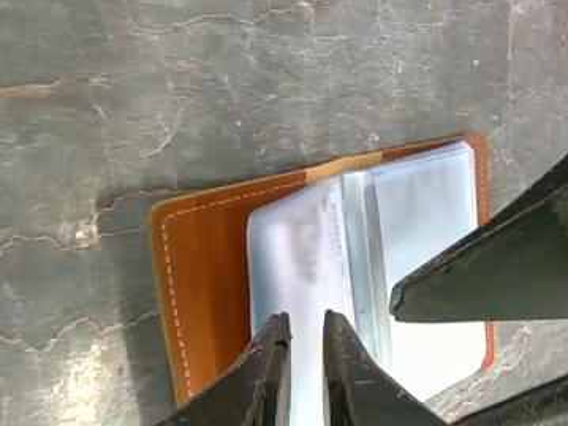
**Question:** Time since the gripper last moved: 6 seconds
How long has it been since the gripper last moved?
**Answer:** It has been 6 seconds since the gripper last moved.

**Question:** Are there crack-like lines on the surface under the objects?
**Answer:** Yes, the surface has crack-like lines running across it.

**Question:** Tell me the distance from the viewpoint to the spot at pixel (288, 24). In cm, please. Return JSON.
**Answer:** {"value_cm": 20.3}

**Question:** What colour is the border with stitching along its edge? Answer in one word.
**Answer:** Brown

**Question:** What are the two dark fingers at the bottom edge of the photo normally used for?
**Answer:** Gripping and picking things up

